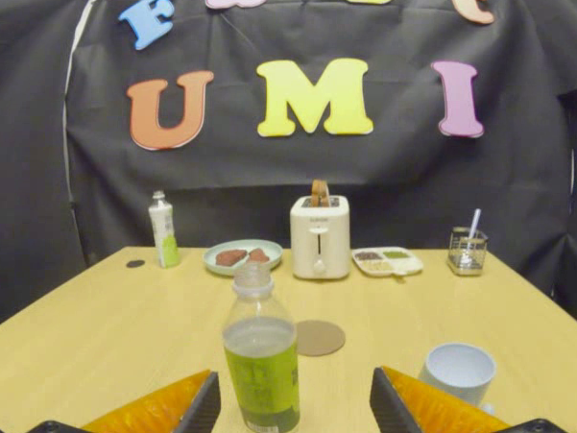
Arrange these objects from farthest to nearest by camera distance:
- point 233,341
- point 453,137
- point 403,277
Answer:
point 453,137 → point 403,277 → point 233,341

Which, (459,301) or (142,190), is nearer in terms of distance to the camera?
(459,301)

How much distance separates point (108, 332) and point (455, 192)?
95.4 centimetres

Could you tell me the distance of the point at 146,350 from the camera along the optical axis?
14.07 inches

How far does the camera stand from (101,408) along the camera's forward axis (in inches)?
8.75

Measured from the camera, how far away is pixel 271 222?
91.3 centimetres

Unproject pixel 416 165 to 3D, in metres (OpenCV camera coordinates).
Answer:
(0.370, -0.180, 0.845)

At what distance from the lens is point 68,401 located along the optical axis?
0.716 ft

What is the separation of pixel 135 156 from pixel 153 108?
196 mm

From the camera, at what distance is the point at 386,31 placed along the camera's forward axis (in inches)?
31.36

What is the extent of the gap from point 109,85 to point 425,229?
4.053ft

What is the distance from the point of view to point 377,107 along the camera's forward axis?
0.84 meters

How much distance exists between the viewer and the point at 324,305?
500mm

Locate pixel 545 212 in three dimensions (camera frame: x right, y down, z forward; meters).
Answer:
(0.835, -0.051, 0.750)

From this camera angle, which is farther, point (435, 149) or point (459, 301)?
point (435, 149)

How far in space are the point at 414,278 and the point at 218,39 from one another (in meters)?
1.02

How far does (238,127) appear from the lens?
0.90m
